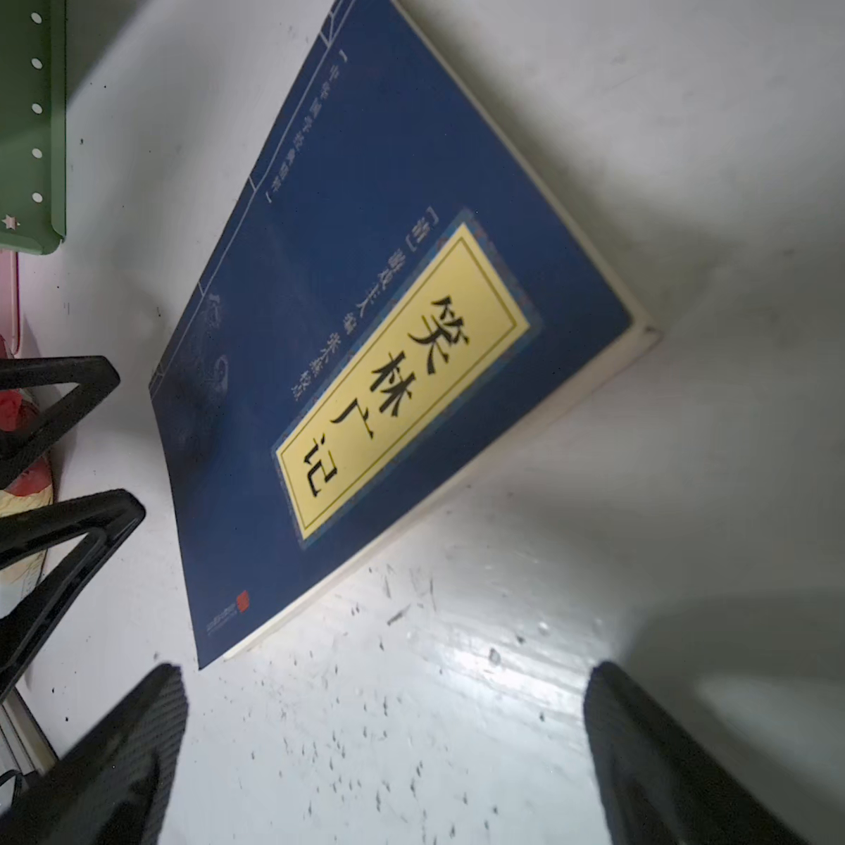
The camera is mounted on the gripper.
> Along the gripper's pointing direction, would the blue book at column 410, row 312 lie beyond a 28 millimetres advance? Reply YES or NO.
YES.
